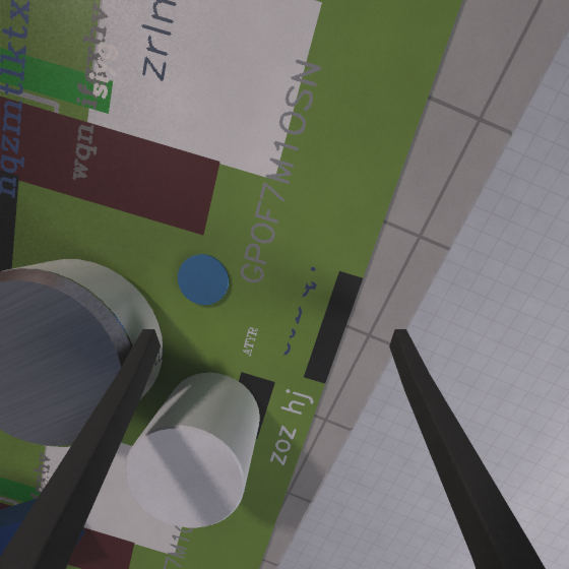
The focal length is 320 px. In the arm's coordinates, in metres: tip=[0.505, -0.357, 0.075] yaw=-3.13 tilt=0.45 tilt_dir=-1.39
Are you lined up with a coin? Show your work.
Coin: at (203, 279)
Spot straight below the gripper: (278, 324)
Error right in the image ≈ -0.037 m
Error up in the image ≈ 0.022 m
Image right, in the arm's axes = (cos(yaw), sin(yaw)) = (cos(-3.13), sin(-3.13)) = (-1.000, -0.012)
Image up, in the arm's axes = (-sin(yaw), cos(yaw)) = (0.012, -1.000)
Move = error right · image right + error up · image up = -0.037 · (-1.000, -0.012) + 0.022 · (0.012, -1.000) = (0.037, -0.022) m
New position = tip + move = (0.505, -0.357) + (0.037, -0.022) = (0.542, -0.379) m
Distance to move = √(0.037² + (-0.022)²) = 0.043 m
Lined up (within 0.02 m)? 0.043 ≥ 0.02, so no
